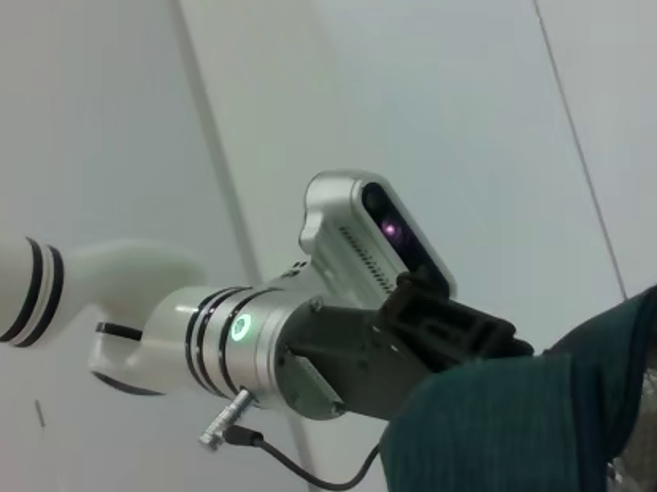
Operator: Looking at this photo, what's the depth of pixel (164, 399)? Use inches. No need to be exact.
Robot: 57 inches
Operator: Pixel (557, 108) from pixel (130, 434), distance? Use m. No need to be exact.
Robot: 0.89 meters
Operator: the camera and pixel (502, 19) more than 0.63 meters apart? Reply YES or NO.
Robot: YES
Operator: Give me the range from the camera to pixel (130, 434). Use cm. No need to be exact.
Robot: 143 centimeters
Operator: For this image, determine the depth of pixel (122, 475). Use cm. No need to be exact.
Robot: 142 centimeters
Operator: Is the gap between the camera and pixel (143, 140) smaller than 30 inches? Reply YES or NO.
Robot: NO
